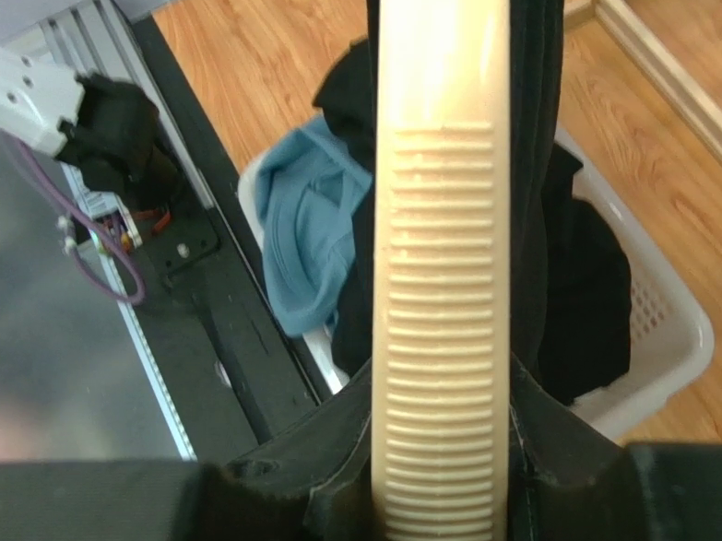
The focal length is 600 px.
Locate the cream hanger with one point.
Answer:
(441, 229)

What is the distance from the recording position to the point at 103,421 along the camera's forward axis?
1.937 feet

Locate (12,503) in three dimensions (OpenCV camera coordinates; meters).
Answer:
(-0.019, 0.013, 0.036)

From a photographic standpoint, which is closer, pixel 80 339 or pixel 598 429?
pixel 598 429

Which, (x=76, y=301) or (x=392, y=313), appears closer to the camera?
(x=392, y=313)

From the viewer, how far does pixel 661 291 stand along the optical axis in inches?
16.85

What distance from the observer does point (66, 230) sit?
0.67m

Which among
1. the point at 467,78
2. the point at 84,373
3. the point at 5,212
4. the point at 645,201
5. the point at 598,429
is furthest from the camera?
the point at 5,212

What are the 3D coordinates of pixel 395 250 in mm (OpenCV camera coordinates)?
(5, -3, 81)

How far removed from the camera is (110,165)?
542 millimetres

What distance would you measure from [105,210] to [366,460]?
64.9 centimetres

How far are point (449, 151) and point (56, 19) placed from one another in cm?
87.4

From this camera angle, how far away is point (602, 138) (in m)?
0.59

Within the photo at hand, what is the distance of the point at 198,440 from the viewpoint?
561mm

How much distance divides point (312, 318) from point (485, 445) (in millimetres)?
365

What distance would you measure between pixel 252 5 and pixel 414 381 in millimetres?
763

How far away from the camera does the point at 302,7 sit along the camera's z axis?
73.1cm

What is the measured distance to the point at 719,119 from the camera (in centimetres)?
52.4
